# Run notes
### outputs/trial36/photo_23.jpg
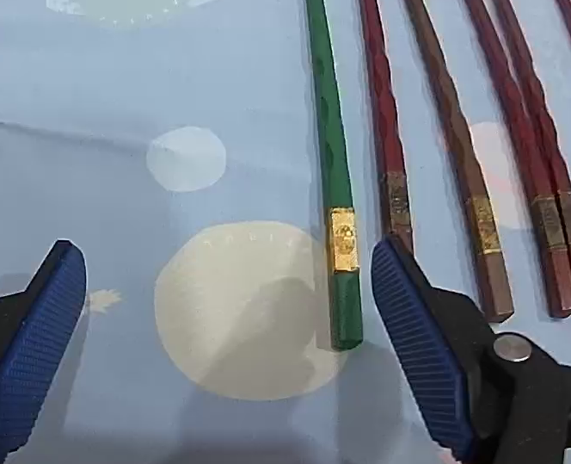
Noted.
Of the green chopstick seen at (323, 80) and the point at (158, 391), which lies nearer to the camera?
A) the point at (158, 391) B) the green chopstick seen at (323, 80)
A

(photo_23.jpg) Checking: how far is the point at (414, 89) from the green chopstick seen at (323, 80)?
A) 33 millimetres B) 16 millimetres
A

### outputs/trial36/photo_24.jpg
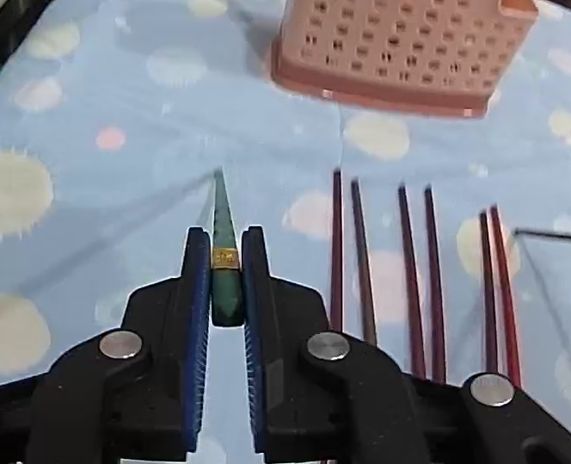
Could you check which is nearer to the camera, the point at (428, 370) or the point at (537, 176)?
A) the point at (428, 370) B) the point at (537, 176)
A

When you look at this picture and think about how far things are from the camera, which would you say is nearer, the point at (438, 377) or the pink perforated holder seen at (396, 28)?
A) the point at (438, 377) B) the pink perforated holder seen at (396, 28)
A

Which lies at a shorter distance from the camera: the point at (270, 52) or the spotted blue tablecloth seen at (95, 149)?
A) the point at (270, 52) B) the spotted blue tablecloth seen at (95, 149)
B

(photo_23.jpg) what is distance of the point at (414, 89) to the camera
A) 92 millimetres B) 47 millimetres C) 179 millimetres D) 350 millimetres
C

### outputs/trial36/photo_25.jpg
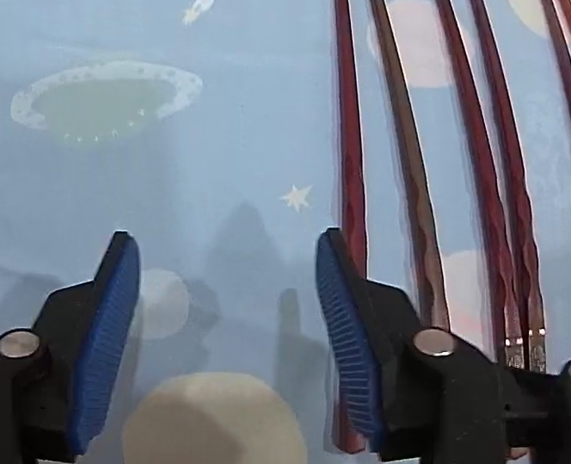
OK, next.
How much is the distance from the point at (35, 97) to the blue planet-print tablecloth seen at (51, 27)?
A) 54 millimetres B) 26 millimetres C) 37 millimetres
C

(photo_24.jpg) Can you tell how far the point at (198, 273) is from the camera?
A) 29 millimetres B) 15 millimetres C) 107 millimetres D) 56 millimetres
C

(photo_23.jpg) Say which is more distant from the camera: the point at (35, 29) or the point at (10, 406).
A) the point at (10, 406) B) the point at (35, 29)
B

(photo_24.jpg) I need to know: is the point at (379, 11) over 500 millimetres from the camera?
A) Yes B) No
B

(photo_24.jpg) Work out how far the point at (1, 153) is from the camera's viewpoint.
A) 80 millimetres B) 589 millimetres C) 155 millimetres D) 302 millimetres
D

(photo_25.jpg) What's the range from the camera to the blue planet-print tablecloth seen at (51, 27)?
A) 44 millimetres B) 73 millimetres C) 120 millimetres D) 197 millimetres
D

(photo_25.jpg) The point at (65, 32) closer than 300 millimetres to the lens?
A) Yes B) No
A

